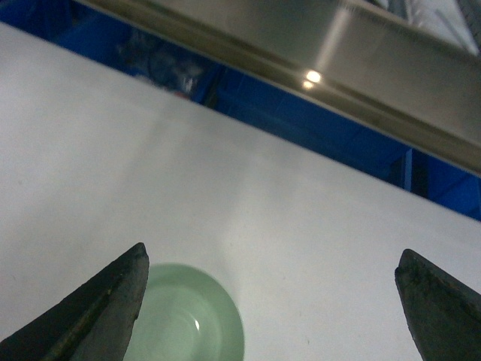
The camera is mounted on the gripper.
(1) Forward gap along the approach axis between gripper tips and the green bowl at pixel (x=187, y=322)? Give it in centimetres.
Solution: Roughly 9.4cm ahead of the tips.
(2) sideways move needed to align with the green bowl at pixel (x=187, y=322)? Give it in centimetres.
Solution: Roughly 6.3cm left.
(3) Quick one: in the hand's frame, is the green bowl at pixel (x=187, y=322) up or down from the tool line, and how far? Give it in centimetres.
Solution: The green bowl at pixel (x=187, y=322) is 17.0cm down.
